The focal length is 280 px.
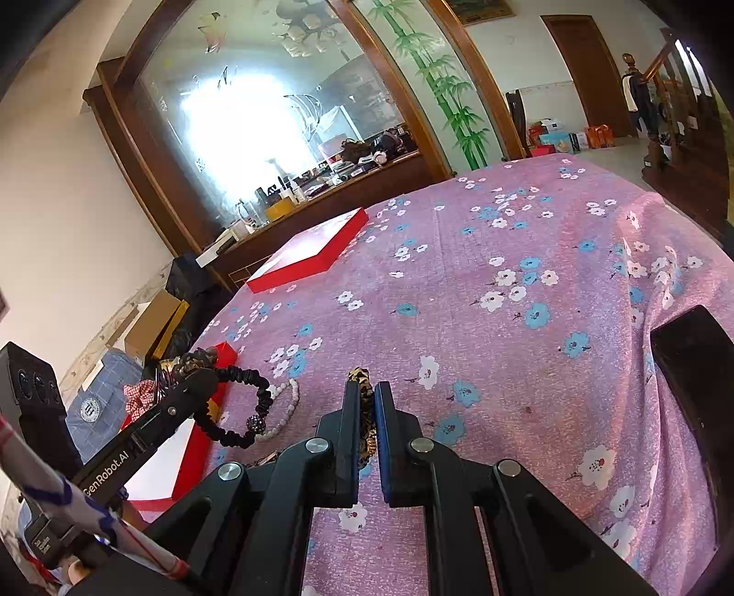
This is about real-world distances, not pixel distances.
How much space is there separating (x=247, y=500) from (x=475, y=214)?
45.7cm

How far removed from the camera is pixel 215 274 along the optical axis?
1.39 metres

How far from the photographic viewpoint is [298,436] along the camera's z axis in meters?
0.22

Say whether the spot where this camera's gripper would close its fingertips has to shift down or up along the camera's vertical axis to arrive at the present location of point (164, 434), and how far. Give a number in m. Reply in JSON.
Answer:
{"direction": "down", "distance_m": 0.026}

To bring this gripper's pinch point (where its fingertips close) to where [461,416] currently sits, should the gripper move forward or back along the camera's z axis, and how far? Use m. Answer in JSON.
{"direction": "forward", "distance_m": 0.037}

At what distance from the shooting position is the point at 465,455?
0.14m

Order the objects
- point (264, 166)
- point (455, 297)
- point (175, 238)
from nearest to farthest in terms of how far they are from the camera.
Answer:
1. point (455, 297)
2. point (264, 166)
3. point (175, 238)

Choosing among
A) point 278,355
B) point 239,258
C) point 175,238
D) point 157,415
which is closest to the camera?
point 157,415

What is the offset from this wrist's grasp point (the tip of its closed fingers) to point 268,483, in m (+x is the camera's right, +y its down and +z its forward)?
(-0.025, 0.006, -0.069)

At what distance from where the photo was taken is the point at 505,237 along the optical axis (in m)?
0.31

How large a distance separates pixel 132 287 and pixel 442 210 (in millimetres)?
1806

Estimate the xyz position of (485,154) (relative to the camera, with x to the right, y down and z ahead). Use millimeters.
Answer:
(415, -547, 774)

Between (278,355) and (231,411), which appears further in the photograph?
(278,355)

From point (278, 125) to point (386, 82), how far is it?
0.52 m

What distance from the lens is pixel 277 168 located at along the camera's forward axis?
1053 millimetres

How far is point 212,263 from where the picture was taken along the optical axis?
1330mm

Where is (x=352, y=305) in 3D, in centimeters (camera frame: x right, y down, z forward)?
(-1.3, -1.4, 35.7)

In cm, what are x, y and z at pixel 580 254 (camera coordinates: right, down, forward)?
(21.9, -6.3, 21.6)

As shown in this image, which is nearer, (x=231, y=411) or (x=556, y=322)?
(x=556, y=322)

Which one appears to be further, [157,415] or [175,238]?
[175,238]

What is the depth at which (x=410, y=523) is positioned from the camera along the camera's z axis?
0.410ft

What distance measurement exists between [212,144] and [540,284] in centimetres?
147.2

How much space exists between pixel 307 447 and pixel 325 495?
1.6cm

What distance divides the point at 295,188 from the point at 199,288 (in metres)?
0.81

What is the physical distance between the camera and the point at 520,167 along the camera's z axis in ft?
1.59

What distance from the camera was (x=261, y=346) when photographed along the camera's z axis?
0.39m

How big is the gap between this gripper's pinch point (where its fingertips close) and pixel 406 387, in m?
0.09
